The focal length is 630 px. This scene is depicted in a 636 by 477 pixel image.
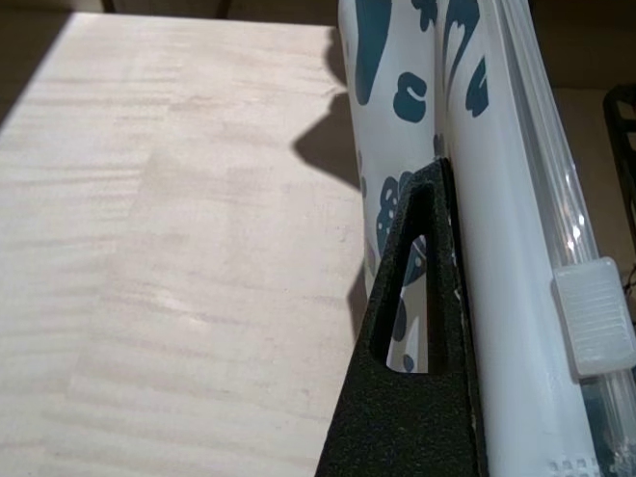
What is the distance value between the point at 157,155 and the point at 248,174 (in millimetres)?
49

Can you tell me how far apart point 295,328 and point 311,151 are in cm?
10.7

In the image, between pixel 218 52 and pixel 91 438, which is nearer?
pixel 91 438

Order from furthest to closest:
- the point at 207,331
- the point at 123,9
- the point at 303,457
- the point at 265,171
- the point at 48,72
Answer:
the point at 123,9 > the point at 48,72 > the point at 265,171 > the point at 207,331 > the point at 303,457

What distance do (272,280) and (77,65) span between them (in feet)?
0.65

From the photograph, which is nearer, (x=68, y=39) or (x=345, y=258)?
(x=345, y=258)

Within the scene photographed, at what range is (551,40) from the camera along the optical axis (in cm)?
138.0

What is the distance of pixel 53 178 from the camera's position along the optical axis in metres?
0.32

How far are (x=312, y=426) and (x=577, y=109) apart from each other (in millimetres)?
1406

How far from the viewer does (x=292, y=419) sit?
0.24m

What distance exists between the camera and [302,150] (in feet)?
1.09

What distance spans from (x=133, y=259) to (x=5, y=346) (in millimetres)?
58

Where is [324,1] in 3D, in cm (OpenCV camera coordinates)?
(1.4, -67.9, 176.0)

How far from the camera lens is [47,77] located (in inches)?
14.70

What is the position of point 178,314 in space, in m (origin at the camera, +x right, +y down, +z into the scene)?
(-0.057, 0.031, 0.270)

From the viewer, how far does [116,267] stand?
28.6 centimetres

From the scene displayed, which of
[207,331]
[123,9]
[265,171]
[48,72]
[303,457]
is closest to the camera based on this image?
[303,457]

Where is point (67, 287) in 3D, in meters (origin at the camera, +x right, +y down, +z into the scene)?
(-0.105, 0.020, 0.280)

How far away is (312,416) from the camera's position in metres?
0.24

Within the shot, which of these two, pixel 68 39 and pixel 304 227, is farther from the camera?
pixel 68 39

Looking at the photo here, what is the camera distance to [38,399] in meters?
0.25

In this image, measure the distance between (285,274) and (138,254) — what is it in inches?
2.61

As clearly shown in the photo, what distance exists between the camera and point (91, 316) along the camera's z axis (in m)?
0.27
